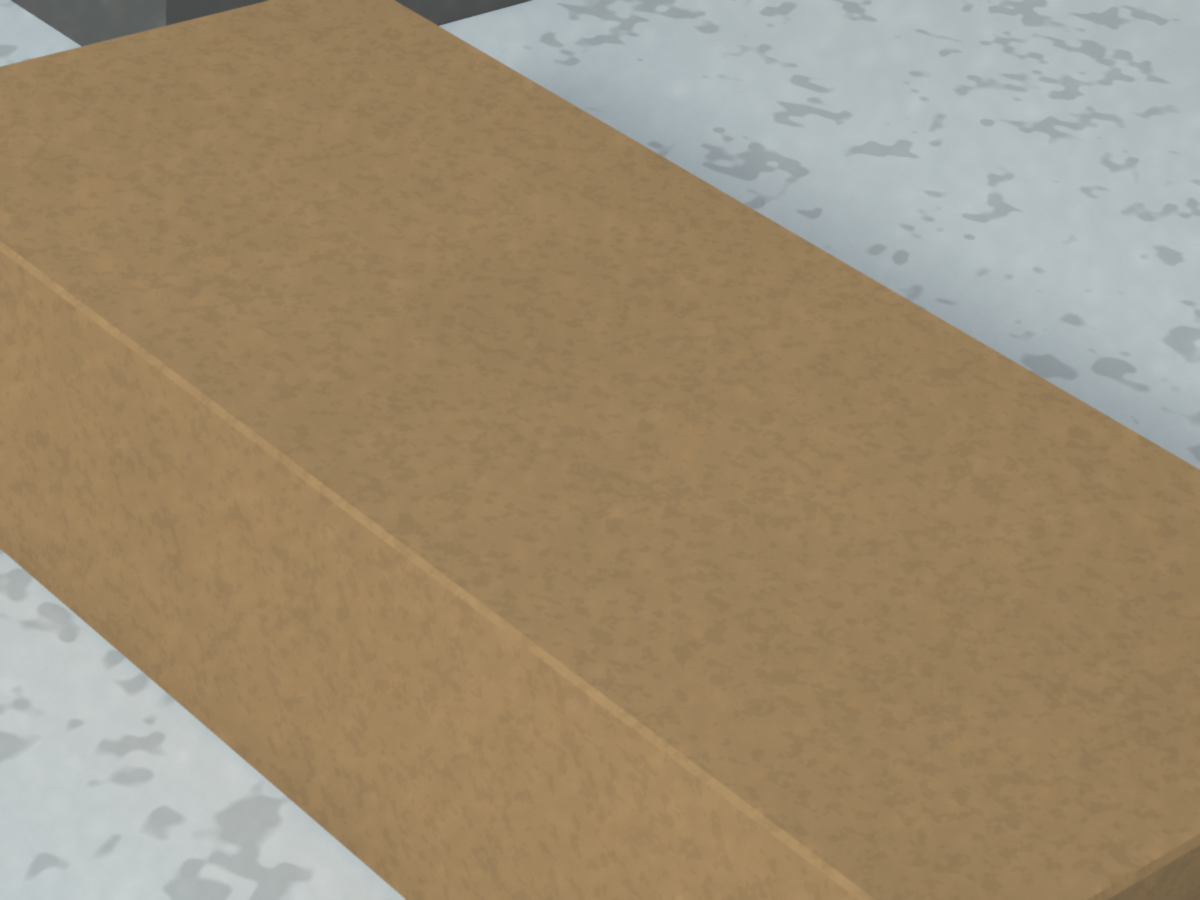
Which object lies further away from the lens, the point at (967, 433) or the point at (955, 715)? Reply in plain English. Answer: the point at (967, 433)
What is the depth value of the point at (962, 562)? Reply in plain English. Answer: Looks like 15.3 inches.
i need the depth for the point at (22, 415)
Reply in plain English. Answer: Depth: 17.5 inches.
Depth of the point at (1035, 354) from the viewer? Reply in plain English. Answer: Depth: 21.6 inches.
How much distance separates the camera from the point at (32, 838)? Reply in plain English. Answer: Somewhere near 16.0 inches.
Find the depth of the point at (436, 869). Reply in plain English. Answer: Depth: 15.6 inches.
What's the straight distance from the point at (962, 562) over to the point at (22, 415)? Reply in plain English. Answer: Close to 5.6 inches.
